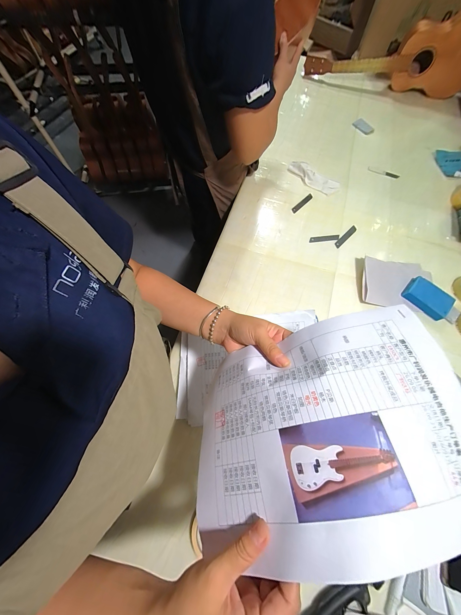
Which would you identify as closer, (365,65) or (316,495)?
(316,495)

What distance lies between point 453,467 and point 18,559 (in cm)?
31.7

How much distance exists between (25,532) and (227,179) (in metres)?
0.743

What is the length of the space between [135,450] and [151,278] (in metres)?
0.242

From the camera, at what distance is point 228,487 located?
0.226 metres

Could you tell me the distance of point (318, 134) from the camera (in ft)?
2.791

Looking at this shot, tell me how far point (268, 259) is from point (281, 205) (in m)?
0.198

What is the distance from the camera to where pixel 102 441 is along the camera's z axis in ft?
0.555

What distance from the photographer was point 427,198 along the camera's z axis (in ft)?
2.166

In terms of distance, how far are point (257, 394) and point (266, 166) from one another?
2.499 feet

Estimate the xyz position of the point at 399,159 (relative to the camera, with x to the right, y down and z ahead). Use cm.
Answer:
(55.1, -48.1, 72.2)

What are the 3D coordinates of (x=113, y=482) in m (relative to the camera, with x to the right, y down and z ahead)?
(-0.095, 0.141, 0.179)

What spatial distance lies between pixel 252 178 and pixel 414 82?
77.5cm

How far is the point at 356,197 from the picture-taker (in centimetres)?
67.3

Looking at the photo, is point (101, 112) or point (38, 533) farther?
point (101, 112)

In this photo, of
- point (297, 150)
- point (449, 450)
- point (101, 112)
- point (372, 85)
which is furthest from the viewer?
point (101, 112)

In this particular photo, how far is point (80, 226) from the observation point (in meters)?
0.186

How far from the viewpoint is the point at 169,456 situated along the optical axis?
41.7cm

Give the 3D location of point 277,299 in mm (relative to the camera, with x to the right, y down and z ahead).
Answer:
(119, -21, 561)

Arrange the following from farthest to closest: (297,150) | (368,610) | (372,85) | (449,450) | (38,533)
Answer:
(372,85) > (297,150) > (368,610) > (449,450) > (38,533)

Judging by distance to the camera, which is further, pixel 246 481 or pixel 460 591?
pixel 460 591

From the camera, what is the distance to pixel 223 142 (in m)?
0.533

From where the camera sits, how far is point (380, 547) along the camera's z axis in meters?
0.162
